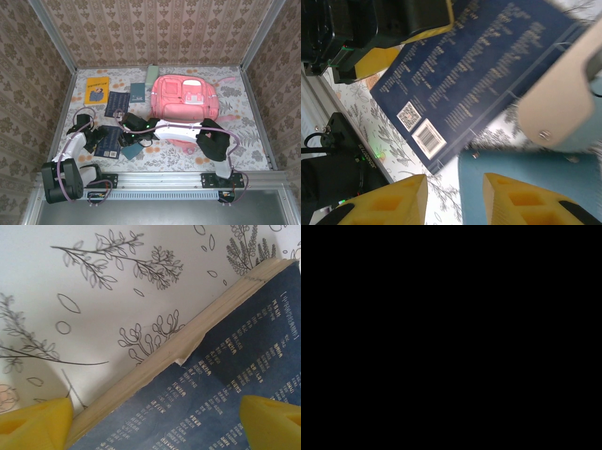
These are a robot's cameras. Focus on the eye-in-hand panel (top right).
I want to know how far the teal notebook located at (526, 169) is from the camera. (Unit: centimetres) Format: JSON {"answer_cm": 13.6}
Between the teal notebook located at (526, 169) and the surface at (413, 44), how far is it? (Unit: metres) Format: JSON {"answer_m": 0.163}
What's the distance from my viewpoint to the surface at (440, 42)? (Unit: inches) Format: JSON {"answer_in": 7.2}
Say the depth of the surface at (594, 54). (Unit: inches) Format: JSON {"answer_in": 4.0}
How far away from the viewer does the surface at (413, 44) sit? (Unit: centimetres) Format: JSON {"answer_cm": 19.7}
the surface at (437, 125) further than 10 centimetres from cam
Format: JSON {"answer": true}
